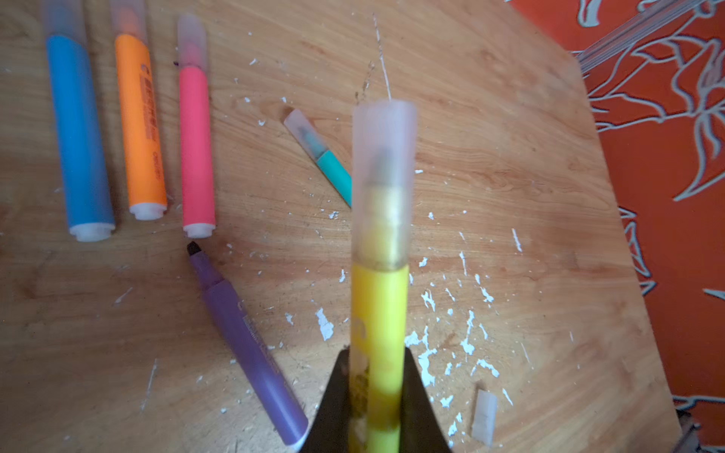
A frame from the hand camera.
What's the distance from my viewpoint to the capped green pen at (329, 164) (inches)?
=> about 7.5 inches
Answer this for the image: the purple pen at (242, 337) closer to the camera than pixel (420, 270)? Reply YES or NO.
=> YES
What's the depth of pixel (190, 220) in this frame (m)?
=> about 0.140 meters
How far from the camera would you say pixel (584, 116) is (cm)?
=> about 53.0 centimeters
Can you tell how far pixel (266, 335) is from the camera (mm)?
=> about 157 millimeters
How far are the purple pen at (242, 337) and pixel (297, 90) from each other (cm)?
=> about 17.1 centimeters
